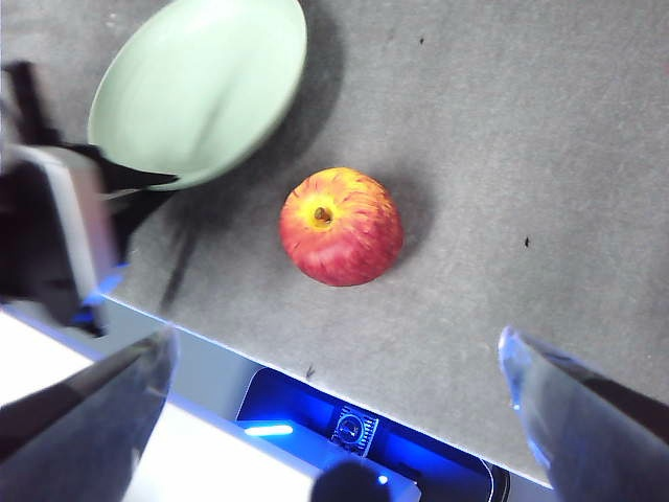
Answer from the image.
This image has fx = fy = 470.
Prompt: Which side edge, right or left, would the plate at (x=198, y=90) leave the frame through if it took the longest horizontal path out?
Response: right

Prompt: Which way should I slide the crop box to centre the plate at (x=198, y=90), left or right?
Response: left

